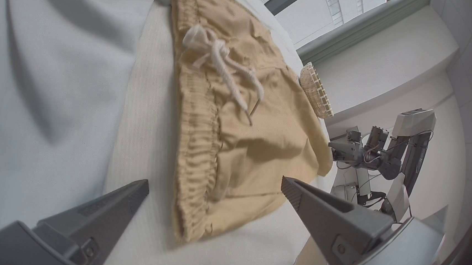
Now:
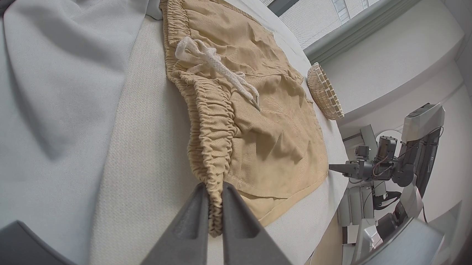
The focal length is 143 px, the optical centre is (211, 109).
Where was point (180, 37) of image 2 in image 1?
[190, 24]
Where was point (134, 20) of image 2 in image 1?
[144, 2]
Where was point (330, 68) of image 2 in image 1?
[321, 70]
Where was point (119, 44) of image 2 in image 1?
[130, 24]
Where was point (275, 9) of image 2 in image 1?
[271, 8]
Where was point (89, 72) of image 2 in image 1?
[98, 49]
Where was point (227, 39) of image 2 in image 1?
[231, 31]
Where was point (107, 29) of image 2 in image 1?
[118, 7]
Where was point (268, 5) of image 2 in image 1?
[265, 4]
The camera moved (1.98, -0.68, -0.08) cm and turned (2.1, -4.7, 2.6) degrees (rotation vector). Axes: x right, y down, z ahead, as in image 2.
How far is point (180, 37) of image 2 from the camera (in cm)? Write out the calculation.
Same point in image 1: (190, 24)
Lens distortion: too large to triangulate
Depth ~ 15.1 cm
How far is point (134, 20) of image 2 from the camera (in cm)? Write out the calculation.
Same point in image 1: (144, 2)
Lens distortion: too large to triangulate
Depth ~ 13.0 cm
